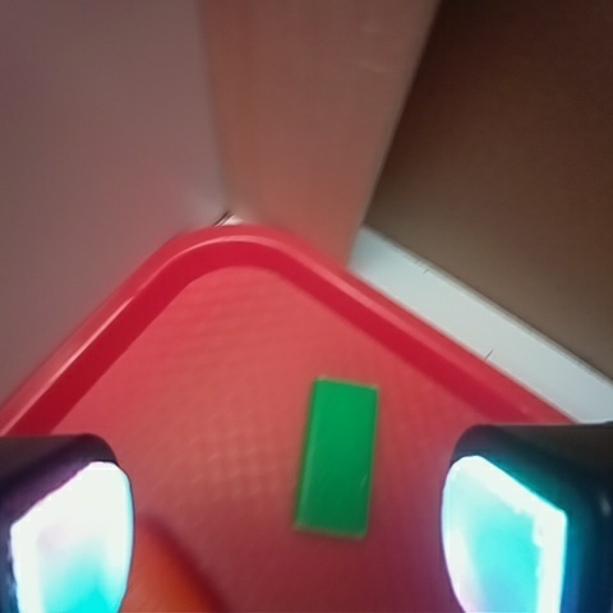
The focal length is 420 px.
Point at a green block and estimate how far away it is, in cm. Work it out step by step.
Location: (340, 441)
Edge pixels: (330, 533), (349, 383)
Size in pixels = √((349 − 330)² + (533 − 383)²) = 151 px
Actual size ≈ 6.1 cm
Depth = focal length × actual size / size in pixels = 420 × 6.1 / 151 = 17.0 cm
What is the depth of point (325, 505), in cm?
16.4
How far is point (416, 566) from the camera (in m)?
0.16
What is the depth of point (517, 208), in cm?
16.9
